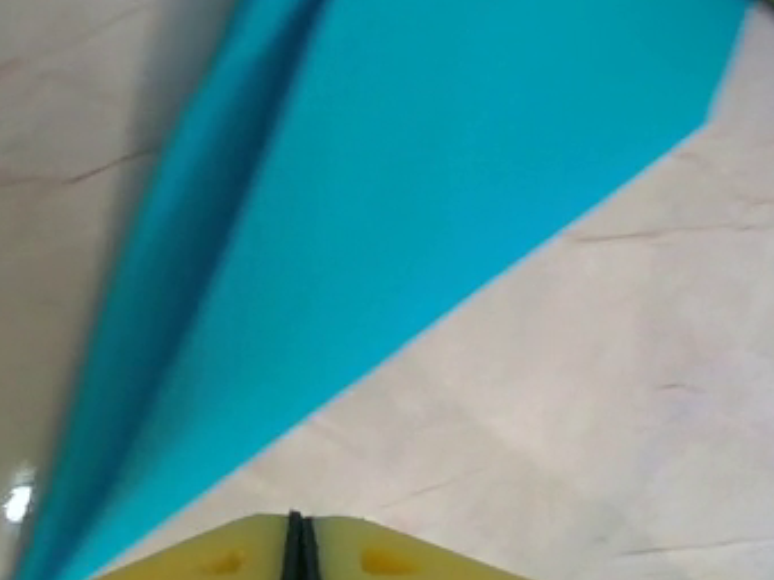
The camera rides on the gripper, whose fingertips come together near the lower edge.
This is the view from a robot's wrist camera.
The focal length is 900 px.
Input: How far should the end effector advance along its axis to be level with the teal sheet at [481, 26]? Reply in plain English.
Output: To be level with the teal sheet at [481, 26], the gripper must still advance 5.1 cm.
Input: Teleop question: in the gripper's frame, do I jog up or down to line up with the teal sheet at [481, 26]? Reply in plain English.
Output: To aim directly at the teal sheet at [481, 26], the end effector must shift, in its own frame, up.
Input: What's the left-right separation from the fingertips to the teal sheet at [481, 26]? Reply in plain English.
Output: The left-right offset of the teal sheet at [481, 26] with respect to the end effector is 2.4 cm right.
